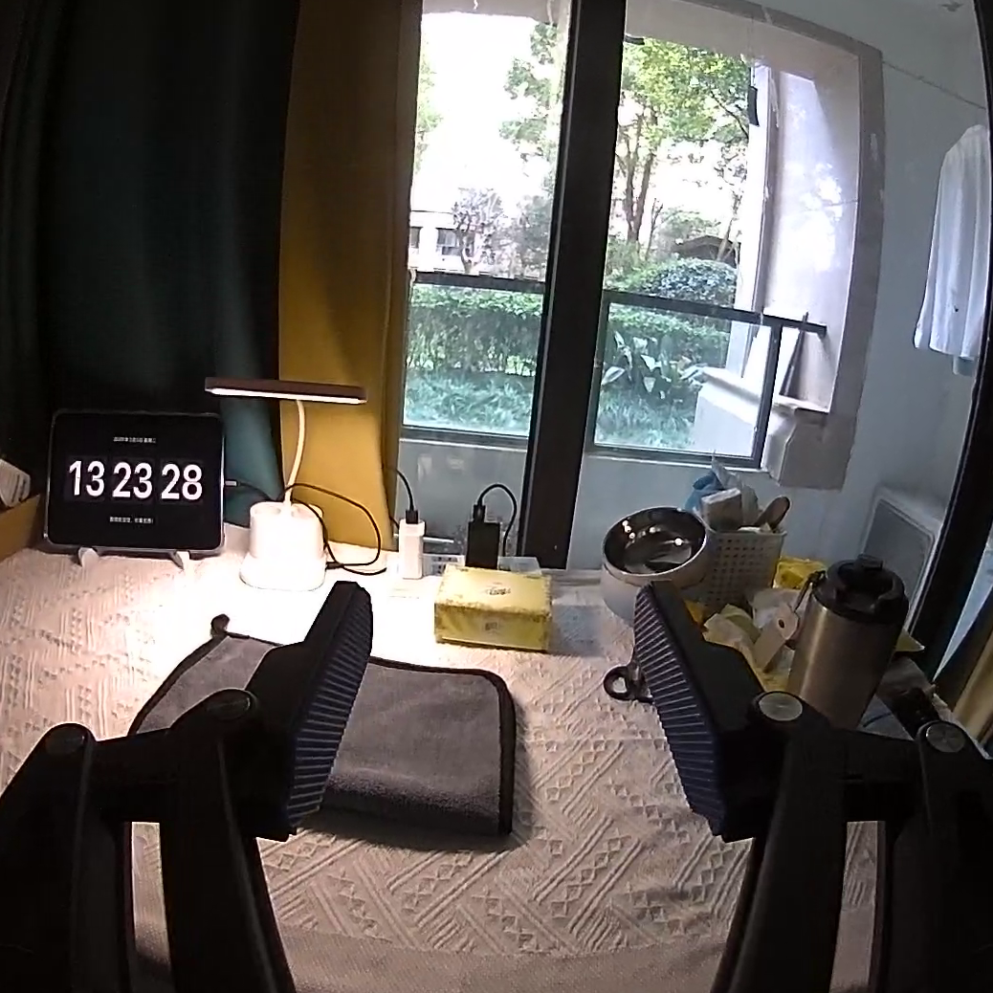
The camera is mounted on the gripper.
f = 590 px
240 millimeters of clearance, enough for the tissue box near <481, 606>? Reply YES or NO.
YES
